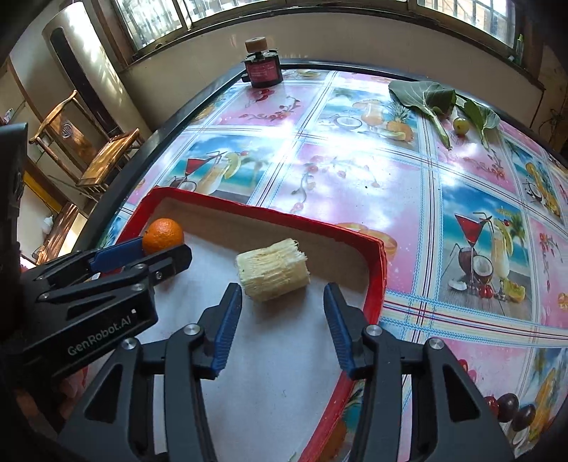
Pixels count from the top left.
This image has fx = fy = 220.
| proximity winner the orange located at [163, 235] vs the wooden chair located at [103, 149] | The orange |
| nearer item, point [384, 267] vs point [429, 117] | Point [384, 267] |
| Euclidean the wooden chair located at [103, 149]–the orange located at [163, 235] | 1496 mm |
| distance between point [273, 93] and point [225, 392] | 364 mm |
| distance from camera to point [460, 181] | 158 mm |
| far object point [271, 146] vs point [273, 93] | Point [273, 93] |
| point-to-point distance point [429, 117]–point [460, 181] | 114 mm |
